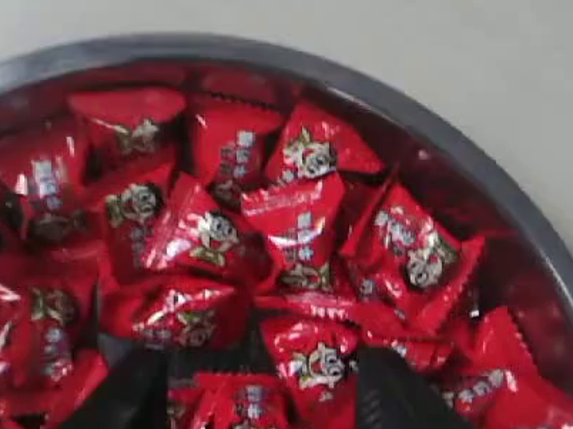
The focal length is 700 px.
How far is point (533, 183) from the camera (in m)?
0.222
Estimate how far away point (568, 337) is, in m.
0.179
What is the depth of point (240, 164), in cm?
19.7
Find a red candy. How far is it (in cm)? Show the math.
Location: (127, 121)
Edge pixels: (125, 88), (132, 156)
Size in pixels = sqrt((132 - 125)^2 + (156 - 88)^2) = 68 px
True size ≈ 1.8 cm
Distance from the camera = focal length * true size / size in pixels = 700 * 1.8 / 68 = 18.5 cm
